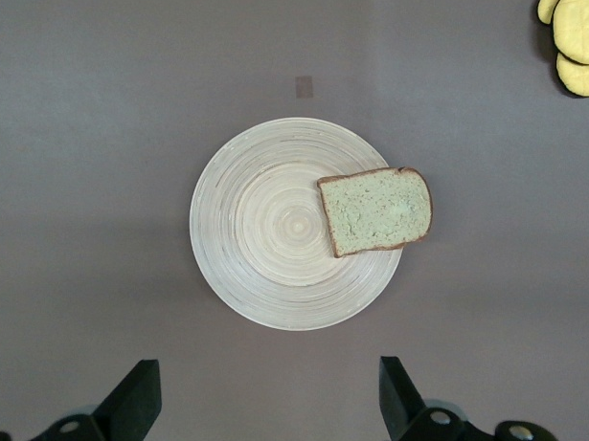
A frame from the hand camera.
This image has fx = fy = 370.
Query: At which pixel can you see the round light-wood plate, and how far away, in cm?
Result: <263, 230>, 54 cm
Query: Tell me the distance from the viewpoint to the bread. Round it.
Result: Approximately 50 cm
